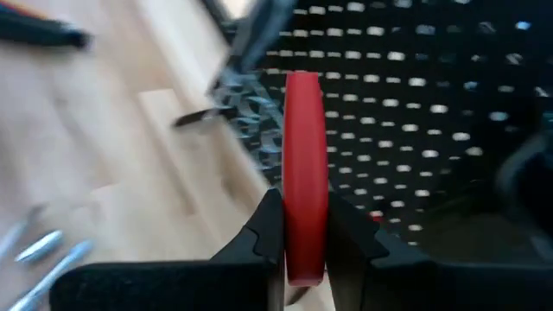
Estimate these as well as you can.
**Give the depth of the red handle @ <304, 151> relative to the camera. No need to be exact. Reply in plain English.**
It's 91 millimetres away.

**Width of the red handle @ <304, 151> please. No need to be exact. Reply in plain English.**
Just about 14 millimetres.

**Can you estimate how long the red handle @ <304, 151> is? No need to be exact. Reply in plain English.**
72 millimetres end to end.

